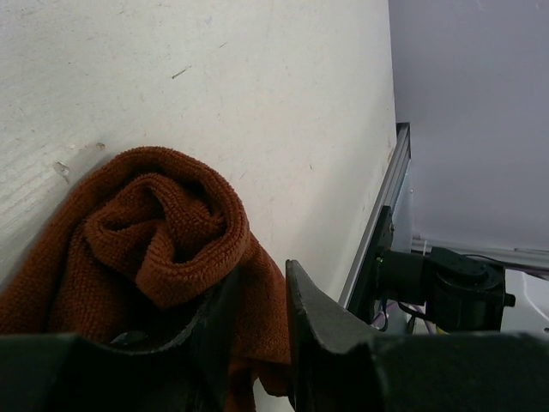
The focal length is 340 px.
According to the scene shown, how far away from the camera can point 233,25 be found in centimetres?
16.6

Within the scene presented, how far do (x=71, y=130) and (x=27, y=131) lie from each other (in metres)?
0.012

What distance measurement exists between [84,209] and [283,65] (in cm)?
15.6

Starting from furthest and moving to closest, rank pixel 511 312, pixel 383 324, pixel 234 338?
1. pixel 383 324
2. pixel 511 312
3. pixel 234 338

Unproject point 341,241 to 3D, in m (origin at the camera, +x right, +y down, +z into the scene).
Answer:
(0.063, 0.034, 0.344)

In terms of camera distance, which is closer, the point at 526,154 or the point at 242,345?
the point at 242,345

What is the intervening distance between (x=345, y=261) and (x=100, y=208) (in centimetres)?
29.3

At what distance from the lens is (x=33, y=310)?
0.091 m

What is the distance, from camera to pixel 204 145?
15.6cm

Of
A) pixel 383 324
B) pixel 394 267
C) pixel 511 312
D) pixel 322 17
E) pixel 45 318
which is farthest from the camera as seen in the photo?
pixel 383 324

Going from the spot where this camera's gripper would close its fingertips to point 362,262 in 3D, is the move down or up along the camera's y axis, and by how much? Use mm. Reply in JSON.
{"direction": "down", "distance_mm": 41}

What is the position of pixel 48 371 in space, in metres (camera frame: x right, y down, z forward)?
(-0.022, 0.015, 0.031)

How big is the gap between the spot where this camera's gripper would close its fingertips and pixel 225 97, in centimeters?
8.4

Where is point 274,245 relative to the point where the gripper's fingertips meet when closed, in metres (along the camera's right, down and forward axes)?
(0.004, 0.000, 0.073)

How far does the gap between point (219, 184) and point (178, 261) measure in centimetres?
2.7

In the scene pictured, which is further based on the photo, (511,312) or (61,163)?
(511,312)

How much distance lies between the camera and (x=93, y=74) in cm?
10.7

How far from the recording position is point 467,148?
587mm

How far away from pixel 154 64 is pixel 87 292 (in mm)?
86

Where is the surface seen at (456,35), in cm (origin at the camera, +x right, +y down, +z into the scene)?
(25.4, -24.9, 47.6)

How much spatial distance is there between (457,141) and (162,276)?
24.34 inches

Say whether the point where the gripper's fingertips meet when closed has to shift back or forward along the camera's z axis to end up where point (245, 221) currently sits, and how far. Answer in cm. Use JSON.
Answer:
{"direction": "back", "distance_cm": 3.8}

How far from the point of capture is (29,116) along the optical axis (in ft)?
0.305

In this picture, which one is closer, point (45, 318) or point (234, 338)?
point (45, 318)

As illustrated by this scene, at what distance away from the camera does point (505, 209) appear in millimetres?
635

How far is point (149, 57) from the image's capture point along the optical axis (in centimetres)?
12.5

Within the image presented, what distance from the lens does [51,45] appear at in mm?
96
